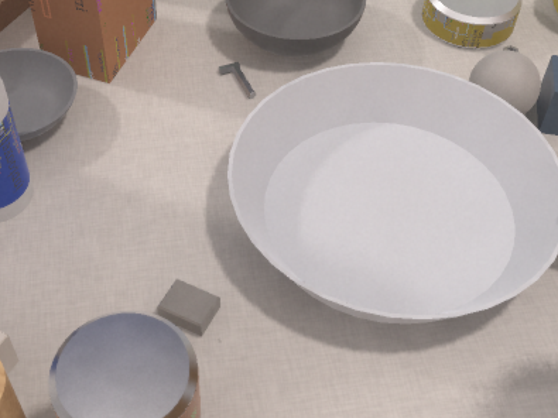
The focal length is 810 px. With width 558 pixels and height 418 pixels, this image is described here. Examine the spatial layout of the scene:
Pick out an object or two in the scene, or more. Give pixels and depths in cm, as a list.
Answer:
- bowl (294, 3): 76.1 cm
- pan (408, 194): 62.1 cm

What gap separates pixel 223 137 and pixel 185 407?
0.305 m

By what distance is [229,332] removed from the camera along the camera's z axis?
54.2 cm

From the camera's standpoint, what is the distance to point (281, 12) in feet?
2.482

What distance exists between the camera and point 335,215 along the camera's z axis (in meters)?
0.605

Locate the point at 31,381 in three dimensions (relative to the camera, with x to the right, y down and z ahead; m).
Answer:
(-0.157, 0.110, 0.512)

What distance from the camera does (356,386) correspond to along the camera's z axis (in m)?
0.521

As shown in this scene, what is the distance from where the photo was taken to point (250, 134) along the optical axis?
1.991 feet

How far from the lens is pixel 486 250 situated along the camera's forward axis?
590mm

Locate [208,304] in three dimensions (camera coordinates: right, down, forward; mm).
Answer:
(-47, 63, 538)

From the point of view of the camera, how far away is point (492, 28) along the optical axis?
71.9cm

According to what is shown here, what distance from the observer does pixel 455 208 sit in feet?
2.014
